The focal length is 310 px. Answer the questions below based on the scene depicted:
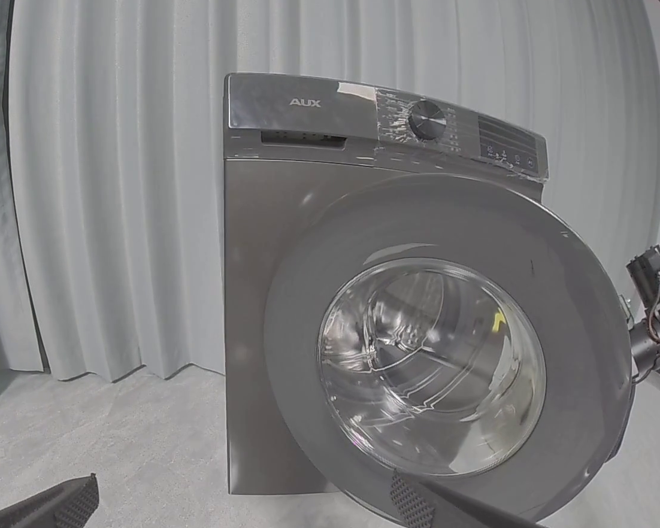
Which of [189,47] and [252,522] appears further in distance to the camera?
[189,47]

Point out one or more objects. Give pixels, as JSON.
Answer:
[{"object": "door", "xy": [454, 344]}]

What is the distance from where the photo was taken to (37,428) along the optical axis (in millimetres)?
575

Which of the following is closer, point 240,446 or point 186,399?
point 240,446

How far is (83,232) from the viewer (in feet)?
2.490

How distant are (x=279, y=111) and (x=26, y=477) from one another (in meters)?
1.001

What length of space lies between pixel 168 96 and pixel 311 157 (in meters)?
0.700

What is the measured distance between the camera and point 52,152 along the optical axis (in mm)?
713

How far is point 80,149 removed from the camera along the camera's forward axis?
28.04 inches

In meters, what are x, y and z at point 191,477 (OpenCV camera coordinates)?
(-0.317, 0.526, 0.600)

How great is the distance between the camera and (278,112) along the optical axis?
0.414 m

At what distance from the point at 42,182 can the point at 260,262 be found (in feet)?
2.785

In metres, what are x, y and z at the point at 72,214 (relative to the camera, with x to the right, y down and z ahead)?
(-0.768, -0.190, 0.754)

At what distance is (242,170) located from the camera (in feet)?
1.390

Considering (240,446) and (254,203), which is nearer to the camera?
(254,203)

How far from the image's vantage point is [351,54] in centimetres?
94.6

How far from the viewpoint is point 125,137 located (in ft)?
2.589

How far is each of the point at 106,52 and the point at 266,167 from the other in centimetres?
82.8
